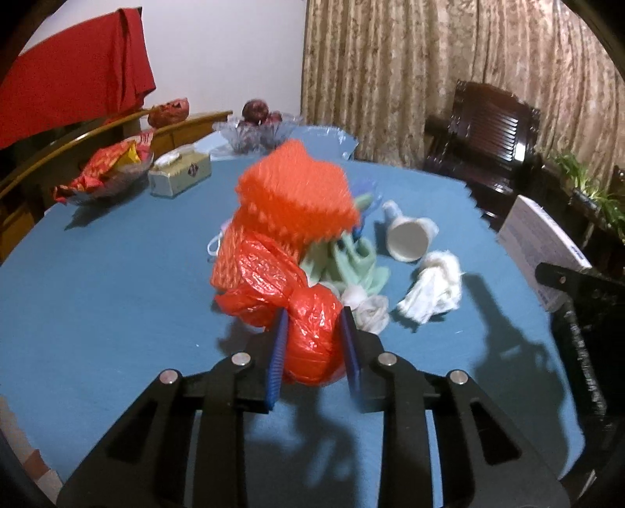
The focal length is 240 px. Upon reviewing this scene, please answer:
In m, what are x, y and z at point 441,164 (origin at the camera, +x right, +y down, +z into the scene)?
(0.683, -0.498, 1.107)

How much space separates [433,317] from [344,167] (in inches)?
14.37

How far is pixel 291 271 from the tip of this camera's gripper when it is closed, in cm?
3.1

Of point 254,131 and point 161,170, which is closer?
point 161,170

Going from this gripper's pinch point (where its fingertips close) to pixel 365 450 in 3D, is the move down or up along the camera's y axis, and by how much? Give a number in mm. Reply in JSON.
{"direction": "down", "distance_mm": 93}

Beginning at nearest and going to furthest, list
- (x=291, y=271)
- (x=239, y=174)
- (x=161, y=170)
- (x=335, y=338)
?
1. (x=335, y=338)
2. (x=291, y=271)
3. (x=161, y=170)
4. (x=239, y=174)

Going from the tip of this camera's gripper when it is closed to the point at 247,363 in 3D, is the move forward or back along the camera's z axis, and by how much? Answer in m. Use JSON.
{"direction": "back", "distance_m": 0.057}

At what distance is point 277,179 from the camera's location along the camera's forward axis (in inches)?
7.07

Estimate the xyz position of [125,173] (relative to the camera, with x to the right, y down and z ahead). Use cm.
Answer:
(-39.0, -17.2, 35.8)

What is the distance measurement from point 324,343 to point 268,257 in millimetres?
58

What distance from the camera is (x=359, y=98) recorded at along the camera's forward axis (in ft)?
6.127

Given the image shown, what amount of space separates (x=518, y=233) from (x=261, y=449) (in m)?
0.278

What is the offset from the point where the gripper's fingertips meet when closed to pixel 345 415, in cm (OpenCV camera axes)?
(2.1, 7.5, 0.9)

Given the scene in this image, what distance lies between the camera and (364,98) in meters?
1.850

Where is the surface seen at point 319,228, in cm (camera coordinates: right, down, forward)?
(0.3, -2.2, 18.2)

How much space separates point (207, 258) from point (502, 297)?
0.356 metres

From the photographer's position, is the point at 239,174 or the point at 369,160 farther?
the point at 369,160

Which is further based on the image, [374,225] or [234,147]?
[234,147]

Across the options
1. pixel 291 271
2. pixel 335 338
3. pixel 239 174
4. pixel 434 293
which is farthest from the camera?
pixel 239 174

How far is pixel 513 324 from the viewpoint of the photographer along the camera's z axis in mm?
188

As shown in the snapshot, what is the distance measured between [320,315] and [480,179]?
1350 mm

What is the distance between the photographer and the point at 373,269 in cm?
22.3

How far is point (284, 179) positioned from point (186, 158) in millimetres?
350

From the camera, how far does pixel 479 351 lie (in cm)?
17.0

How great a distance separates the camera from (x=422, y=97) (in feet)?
5.150

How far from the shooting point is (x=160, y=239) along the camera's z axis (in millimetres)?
295

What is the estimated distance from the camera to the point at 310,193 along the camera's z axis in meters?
0.188
